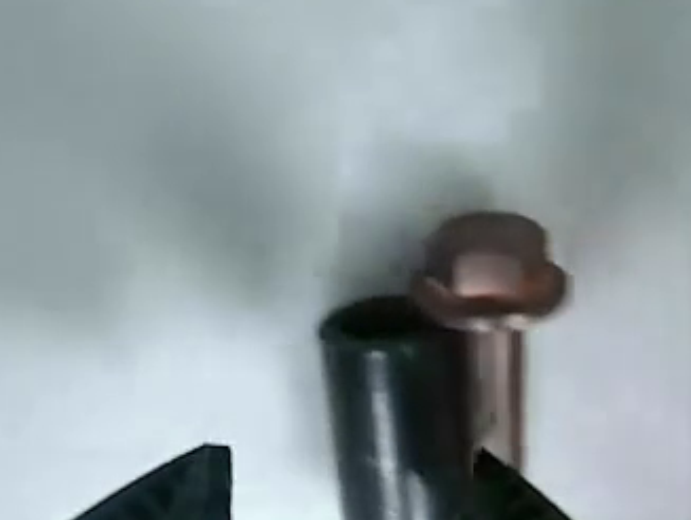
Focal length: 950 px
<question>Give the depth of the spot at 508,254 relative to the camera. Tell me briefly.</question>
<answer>Somewhere near 12.9 centimeters.</answer>
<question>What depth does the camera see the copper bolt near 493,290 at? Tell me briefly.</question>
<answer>The copper bolt near 493,290 sits about 12.9 centimeters away.</answer>
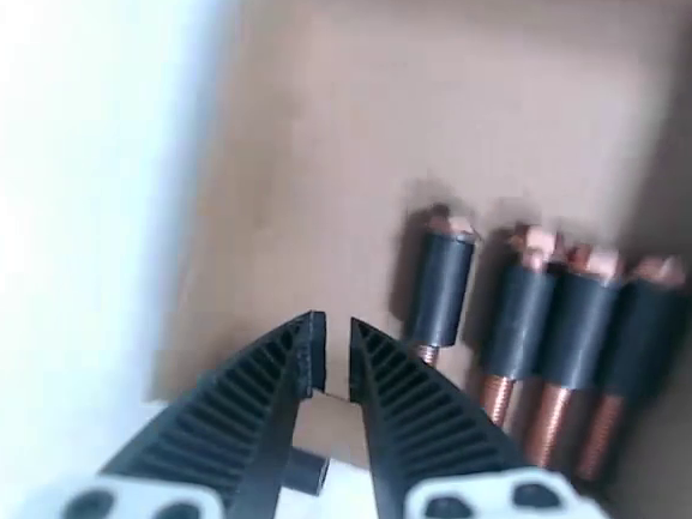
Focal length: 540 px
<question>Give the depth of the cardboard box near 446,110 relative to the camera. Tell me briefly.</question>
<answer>Somewhere near 18.7 centimeters.</answer>
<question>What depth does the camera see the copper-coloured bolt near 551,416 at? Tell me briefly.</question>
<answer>The copper-coloured bolt near 551,416 sits about 17.2 centimeters away.</answer>
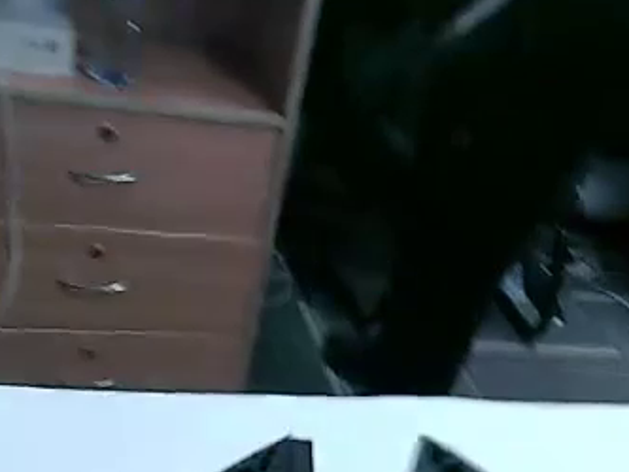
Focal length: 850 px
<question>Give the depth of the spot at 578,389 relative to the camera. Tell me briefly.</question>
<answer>Somewhere near 221.9 centimeters.</answer>
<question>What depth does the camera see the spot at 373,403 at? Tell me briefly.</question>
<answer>The spot at 373,403 sits about 63.3 centimeters away.</answer>
